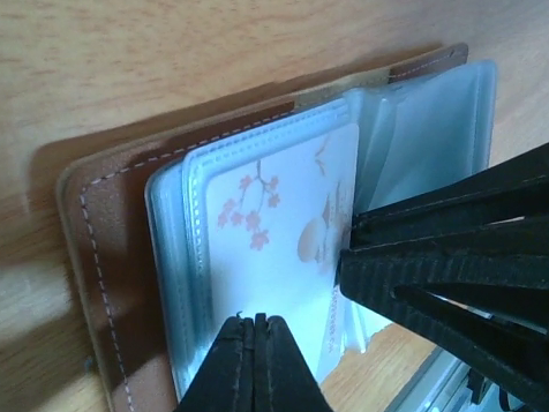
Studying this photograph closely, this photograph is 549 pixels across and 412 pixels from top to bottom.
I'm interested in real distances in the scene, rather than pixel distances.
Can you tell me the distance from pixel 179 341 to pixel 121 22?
0.207 ft

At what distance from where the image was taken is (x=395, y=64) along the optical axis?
0.143 meters

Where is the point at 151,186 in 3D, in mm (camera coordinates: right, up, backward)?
(-22, 4, -79)

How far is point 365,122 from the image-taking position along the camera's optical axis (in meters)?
0.124

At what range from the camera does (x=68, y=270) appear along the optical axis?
8.0cm

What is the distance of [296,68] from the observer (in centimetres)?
11.0

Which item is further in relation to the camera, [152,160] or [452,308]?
[452,308]

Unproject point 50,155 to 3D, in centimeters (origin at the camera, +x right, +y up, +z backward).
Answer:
(-3.7, 0.8, -7.1)

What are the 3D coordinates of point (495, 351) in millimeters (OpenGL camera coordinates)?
(60, -39, -127)

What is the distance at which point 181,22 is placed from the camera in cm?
8.2

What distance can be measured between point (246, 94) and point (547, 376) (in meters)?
0.108

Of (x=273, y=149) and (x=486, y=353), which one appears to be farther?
(x=486, y=353)

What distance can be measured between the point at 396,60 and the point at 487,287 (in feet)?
0.253

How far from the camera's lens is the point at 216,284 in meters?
0.096

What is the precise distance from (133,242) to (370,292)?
0.240ft

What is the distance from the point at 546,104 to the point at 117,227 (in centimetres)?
32.4

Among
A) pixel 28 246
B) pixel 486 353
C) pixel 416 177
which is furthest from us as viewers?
pixel 416 177

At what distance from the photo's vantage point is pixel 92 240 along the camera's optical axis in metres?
0.079

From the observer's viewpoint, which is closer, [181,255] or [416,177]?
[181,255]

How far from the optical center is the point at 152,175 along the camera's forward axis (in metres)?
0.080

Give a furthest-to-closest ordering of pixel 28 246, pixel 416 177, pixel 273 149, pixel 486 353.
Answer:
1. pixel 416 177
2. pixel 486 353
3. pixel 273 149
4. pixel 28 246

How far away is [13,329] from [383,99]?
0.339 ft

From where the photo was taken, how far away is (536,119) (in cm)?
30.5
